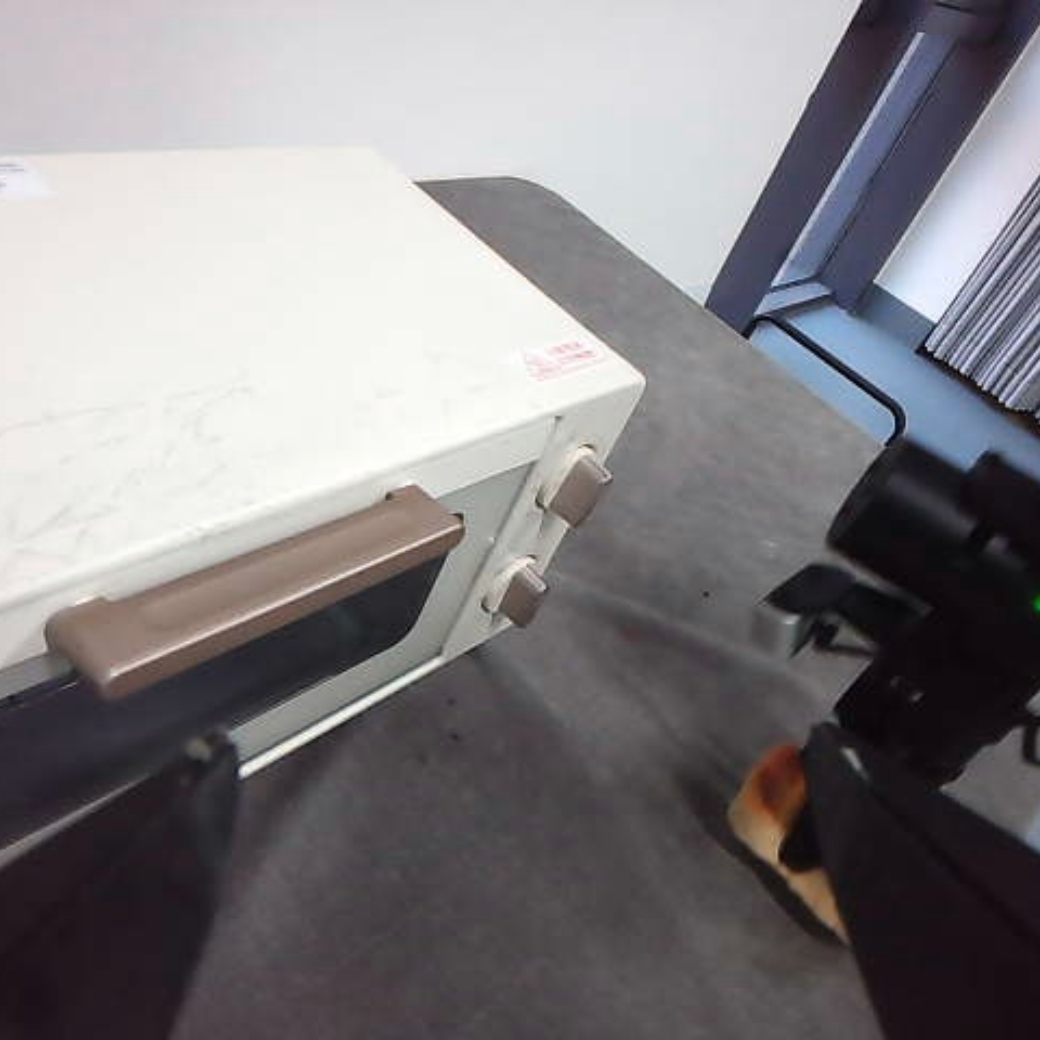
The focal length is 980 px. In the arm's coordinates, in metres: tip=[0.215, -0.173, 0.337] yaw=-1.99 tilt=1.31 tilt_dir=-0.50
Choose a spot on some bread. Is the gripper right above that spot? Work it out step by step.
Bread: at (763, 796)
Where the gripper would land: below the picture
Error right in the picture ~ 0.211 m
Error up in the picture ~ 0.245 m
Picture right, in the arm's axes = (cos(yaw), sin(yaw)) = (cos(-1.99), sin(-1.99)) = (-0.407, -0.913)
Picture up, in the arm's axes = (-sin(yaw), cos(yaw)) = (0.913, -0.407)
Move = error right * picture right + error up * picture up = 0.211 * (-0.407, -0.913) + 0.245 * (0.913, -0.407) = (0.138, -0.292) m
New position = tip + move = (0.215, -0.173) + (0.138, -0.292) = (0.353, -0.465) m
Distance to move = sqrt(0.138**2 + (-0.292)**2) = 0.323 m
Lined up (within 0.02 m)? 0.323 >= 0.02, so no
